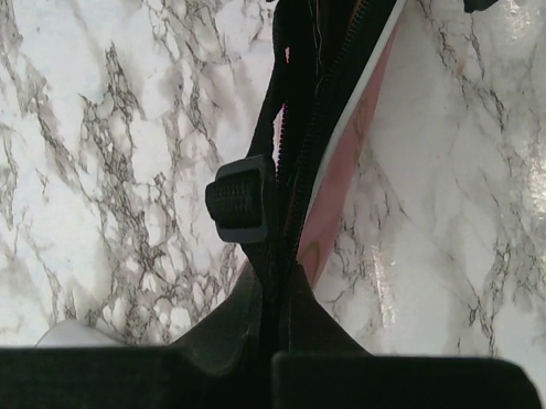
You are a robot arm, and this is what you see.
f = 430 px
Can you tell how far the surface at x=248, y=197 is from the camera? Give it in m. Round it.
I'd say 0.10 m.
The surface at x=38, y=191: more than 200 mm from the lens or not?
Yes.
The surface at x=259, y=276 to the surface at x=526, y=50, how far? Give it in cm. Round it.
That's roughly 29 cm.
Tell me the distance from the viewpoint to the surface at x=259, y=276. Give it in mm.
Somewhere near 112 mm.
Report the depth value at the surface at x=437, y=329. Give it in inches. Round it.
About 13 in.
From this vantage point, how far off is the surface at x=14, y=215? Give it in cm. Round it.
Roughly 46 cm.
